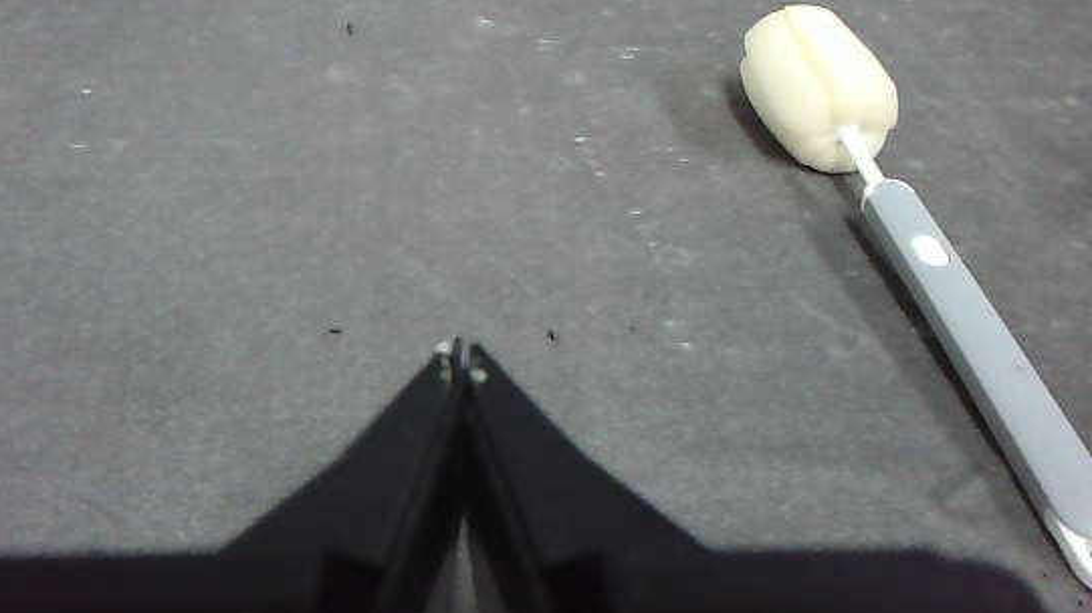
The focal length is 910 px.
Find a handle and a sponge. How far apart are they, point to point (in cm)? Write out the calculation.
Handle: at (1040, 442), depth: about 26.5 cm
Sponge: at (812, 79), depth: about 39.1 cm
Difference across the image: about 12.1 cm
Depth difference = 39.1 - 26.5 = 12.6 cm
Straight-line distance = sqrt(difference across the image^2 + depth difference^2) = sqrt(12.1^2 + 12.6^2) = 17.5 cm
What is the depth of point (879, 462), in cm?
27.1
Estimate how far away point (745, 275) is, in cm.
34.3
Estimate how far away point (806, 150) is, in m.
0.40
